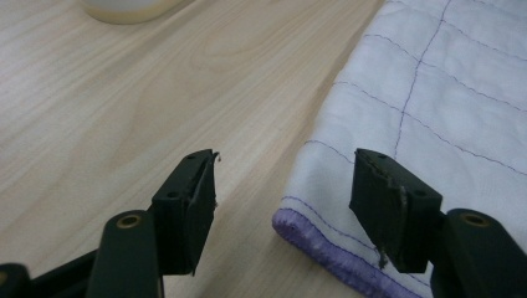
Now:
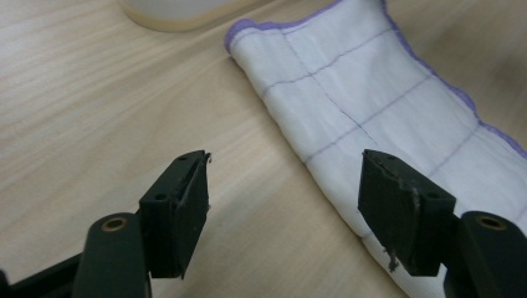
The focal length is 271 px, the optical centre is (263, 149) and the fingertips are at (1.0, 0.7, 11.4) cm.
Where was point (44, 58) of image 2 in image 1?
[15, 70]
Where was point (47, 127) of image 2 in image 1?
[28, 134]
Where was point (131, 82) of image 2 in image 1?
[103, 78]
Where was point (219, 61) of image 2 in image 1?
[188, 42]
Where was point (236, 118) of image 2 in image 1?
[212, 95]
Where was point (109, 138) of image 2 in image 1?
[90, 134]
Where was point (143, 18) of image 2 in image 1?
[105, 13]
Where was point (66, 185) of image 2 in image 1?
[54, 185]
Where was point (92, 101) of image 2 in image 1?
[68, 102]
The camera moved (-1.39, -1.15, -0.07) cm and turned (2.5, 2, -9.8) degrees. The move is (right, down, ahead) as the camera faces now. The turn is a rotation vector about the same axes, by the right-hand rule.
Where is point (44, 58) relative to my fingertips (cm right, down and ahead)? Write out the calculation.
Same point in image 1: (15, 70)
Lens distortion: small
With the camera's turn undone = (15, 70) rotated by (-2.5, -2, 9.8) degrees = (18, 38)
Disparity in x = 18 - 44 = -26 px
Pixels from centre = 18 - 263 = -245 px
Depth = (focal length * move right - pixels from centre * move ahead) / disparity = (271 * (-1.39) - (-245) * (-0.07)) / (-26) = (-376.69 - 17.15) / (-26) = -393.84 / (-26) = 15.1 cm
Right of the camera: about -12.4 cm
Down from the camera: about -5.1 cm
From the fingertips = (right, down, depth) - fingertips = (-12.4, -5.1, 15.1) - (1.0, 0.7, 11.4) = (-13.4, -5.8, 3.7) cm
Between the fingers? no
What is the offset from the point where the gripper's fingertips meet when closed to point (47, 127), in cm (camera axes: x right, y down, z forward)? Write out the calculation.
Same point in image 1: (28, 134)
Lens distortion: small
With the camera's turn undone = (28, 134) rotated by (-2.5, -2, 9.8) degrees = (17, 104)
Disparity in x = 17 - 47 = -30 px
Pixels from centre = 17 - 263 = -246 px
Depth = (focal length * move right - pixels from centre * move ahead) / disparity = (271 * (-1.39) - (-246) * (-0.07)) / (-30) = (-376.69 - 17.22) / (-30) = -393.91 / (-30) = 13.1 cm
Right of the camera: about -10.6 cm
Down from the camera: about -1.1 cm
From the fingertips = (right, down, depth) - fingertips = (-10.6, -1.1, 13.1) - (1.0, 0.7, 11.4) = (-11.6, -1.8, 1.7) cm
Between the fingers? no
